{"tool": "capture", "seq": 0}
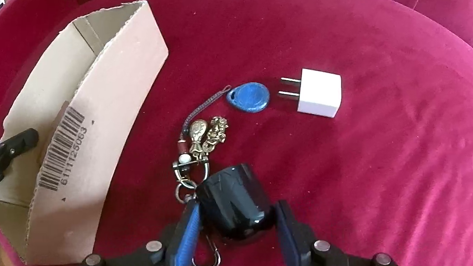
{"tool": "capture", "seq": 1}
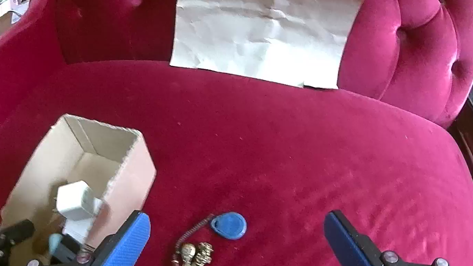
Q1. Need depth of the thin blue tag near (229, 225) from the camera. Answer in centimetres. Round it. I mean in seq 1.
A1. From where the picture was taken, the thin blue tag near (229, 225) is about 19 cm away.

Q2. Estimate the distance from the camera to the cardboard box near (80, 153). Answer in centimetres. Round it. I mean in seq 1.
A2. The camera sees the cardboard box near (80, 153) at a depth of 22 cm.

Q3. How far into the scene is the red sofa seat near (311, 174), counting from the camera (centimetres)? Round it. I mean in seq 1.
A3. Seen from the camera, the red sofa seat near (311, 174) lies at a depth of 24 cm.

